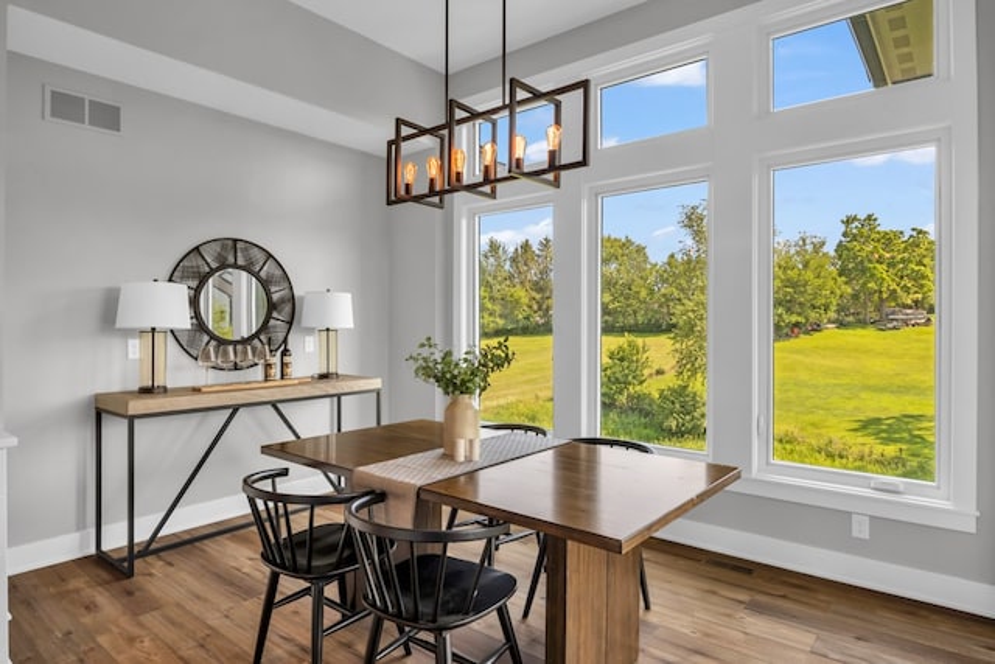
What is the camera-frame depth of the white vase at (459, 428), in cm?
247.1
